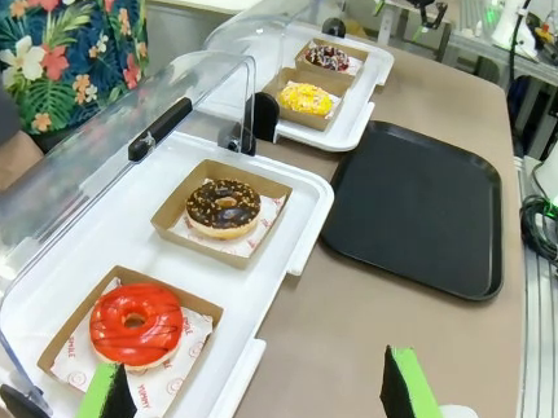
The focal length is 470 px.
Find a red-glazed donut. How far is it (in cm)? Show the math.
Pixel: (136, 321)
Edge pixels: (89, 326), (183, 326)
Span in pixels = 183 - 89 = 94 px
Real span ≈ 9.3 cm
Depth = focal length * real span / span in pixels = 470 * 9.3 / 94 = 46.5 cm
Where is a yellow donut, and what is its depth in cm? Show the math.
Pixel: (303, 96)
Edge pixels: (280, 93), (332, 103)
Span in pixels = sqrt((332 - 280)^2 + (103 - 93)^2) = 53 px
Real span ≈ 9.2 cm
Depth = focal length * real span / span in pixels = 470 * 9.2 / 53 = 81.6 cm
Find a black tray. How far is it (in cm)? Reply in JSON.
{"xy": [416, 212], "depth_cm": 64.4}
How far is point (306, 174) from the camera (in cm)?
64.8
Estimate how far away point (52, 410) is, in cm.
39.2
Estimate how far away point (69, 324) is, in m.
0.45
